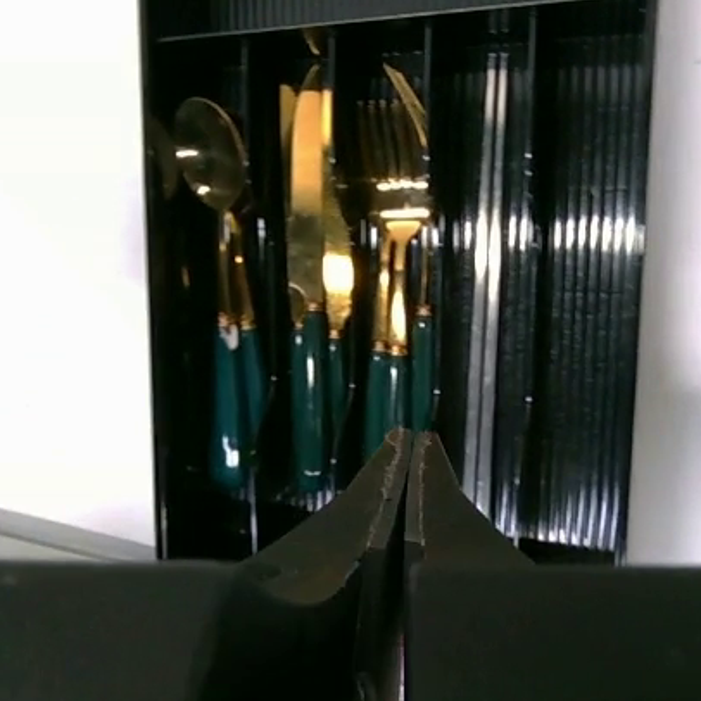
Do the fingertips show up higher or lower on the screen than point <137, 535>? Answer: In the frame, the fingertips appear higher than point <137, 535>.
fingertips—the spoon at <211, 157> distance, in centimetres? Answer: Approximately 21.8 centimetres.
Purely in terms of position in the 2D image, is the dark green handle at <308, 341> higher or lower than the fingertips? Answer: In the 2D image, the dark green handle at <308, 341> appears higher than the fingertips.
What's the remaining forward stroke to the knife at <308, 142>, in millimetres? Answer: Roughly 192 millimetres.
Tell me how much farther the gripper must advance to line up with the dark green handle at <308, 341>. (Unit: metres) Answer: Roughly 0.134 metres ahead of the tips.
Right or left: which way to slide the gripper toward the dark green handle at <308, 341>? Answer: It's left for the dark green handle at <308, 341>.
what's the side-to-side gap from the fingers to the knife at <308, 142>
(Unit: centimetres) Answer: Estimate: 5.6 centimetres left.
